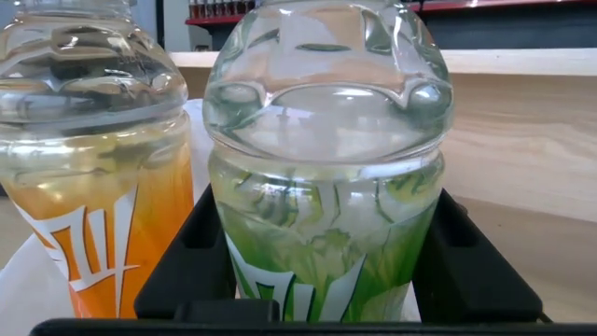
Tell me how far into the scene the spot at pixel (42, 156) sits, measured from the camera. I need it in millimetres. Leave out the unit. 99
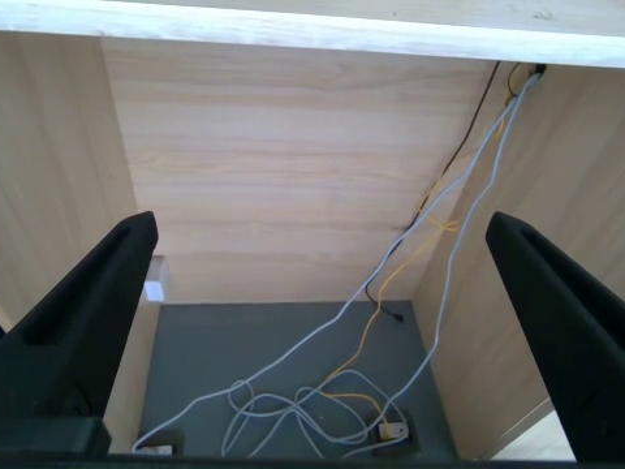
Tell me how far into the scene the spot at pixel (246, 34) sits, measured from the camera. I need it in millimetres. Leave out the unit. 257
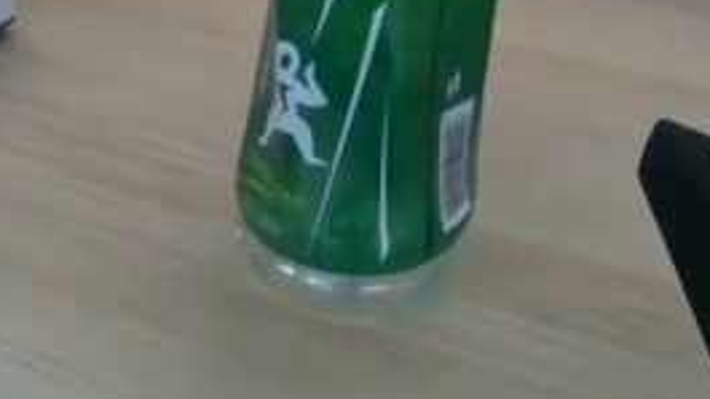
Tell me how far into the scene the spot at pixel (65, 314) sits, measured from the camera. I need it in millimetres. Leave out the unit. 251
